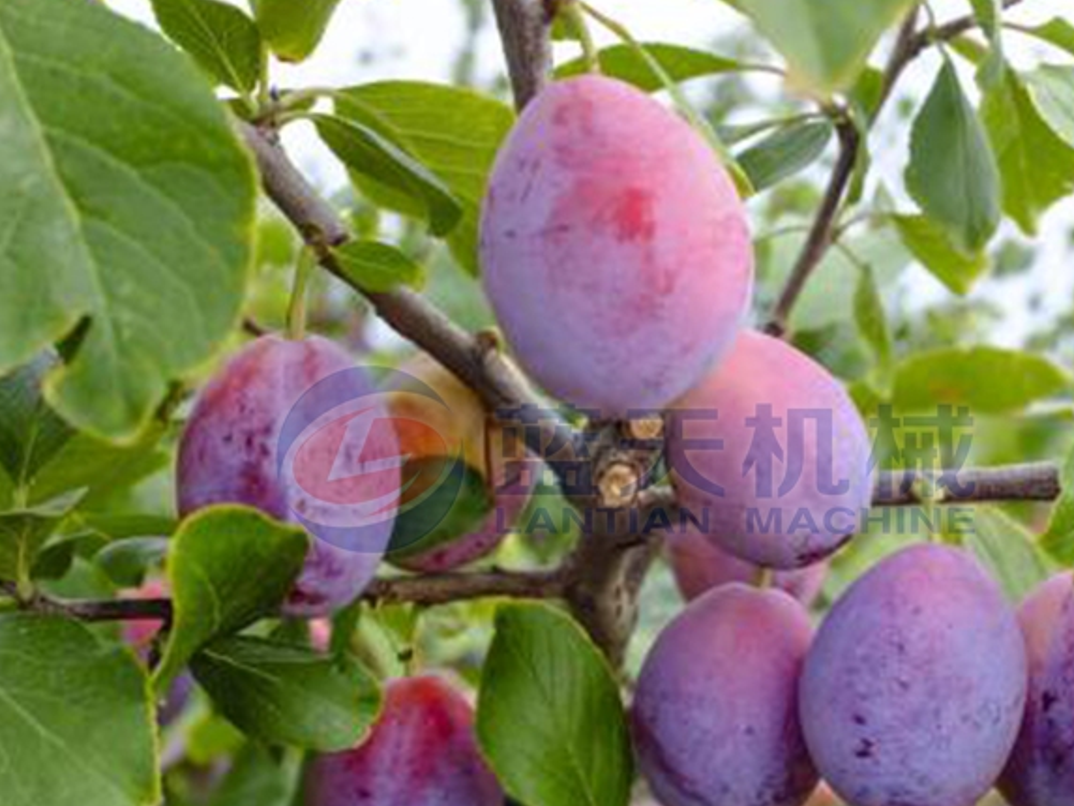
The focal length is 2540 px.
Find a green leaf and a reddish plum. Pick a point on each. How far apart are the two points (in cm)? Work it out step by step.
Green leaf: pixel (557, 730), depth ~ 45.4 cm
Reddish plum: pixel (613, 248), depth ~ 39.8 cm
Difference in the image plane ~ 8.2 cm
Depth difference = 45.4 - 39.8 = 5.6 cm
Straight-line distance = sqrt(difference in the image plane**2 + depth difference**2) = sqrt(8.2**2 + 5.6**2) = 9.9 cm
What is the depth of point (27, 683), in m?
0.40
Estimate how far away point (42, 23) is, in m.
0.36
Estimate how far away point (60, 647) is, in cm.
40.9
